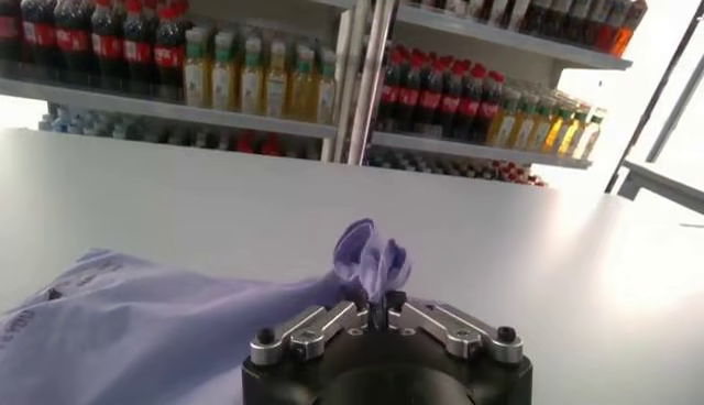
Please report the distance between the lens and the surface at (x=210, y=159). Answer in m.

0.51 meters

Give me the range from the camera to the surface at (x=546, y=127). Answer in m.

1.22 meters

Say the depth of the surface at (x=114, y=198). Answer in m.

0.38 meters

In terms of distance to the camera, which is greater: the surface at (x=655, y=67) or the surface at (x=556, y=129)?

the surface at (x=655, y=67)

Could you estimate how far the surface at (x=433, y=204) is from the camera (m)?

0.54 meters

how far away is the surface at (x=540, y=144) from the surface at (x=210, y=159)
Answer in m.

1.15 meters

Less than 2 meters from the camera: is that where the surface at (x=540, y=144) is? Answer yes or no.

yes

